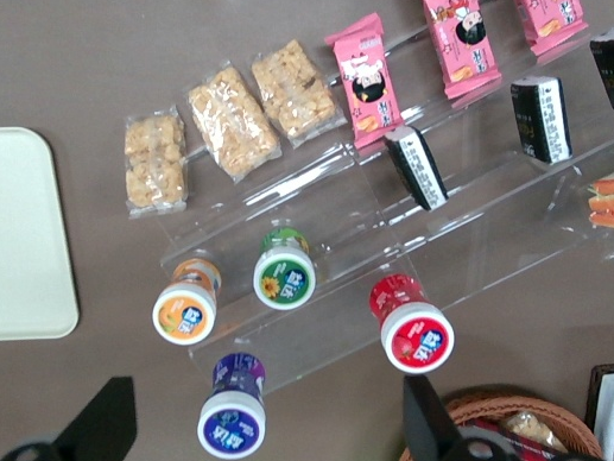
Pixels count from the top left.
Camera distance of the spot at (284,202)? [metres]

0.551 metres

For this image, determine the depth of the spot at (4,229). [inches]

21.6 inches

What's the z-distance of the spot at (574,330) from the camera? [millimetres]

627 millimetres

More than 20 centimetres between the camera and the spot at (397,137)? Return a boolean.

true

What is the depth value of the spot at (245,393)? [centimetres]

38.3 centimetres

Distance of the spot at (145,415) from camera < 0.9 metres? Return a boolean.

true

